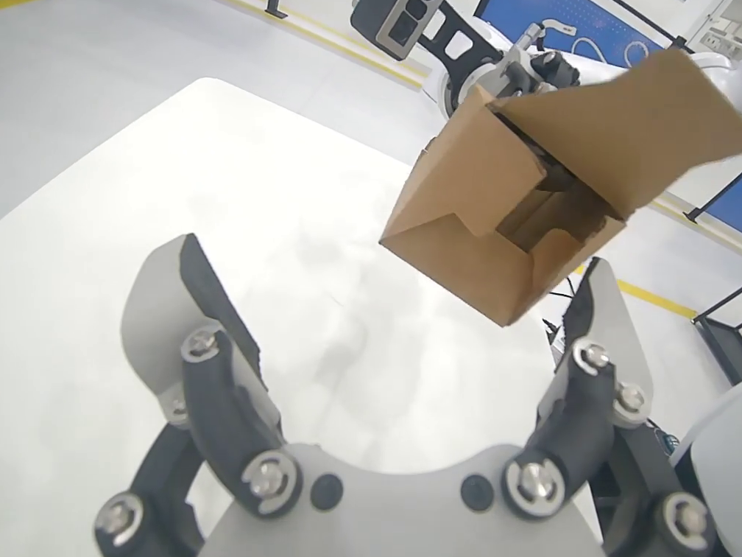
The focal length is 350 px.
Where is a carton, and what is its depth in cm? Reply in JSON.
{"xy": [472, 247], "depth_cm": 16.6}
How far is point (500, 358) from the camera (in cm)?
42.5
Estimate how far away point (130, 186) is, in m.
0.352
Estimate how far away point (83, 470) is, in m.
0.196
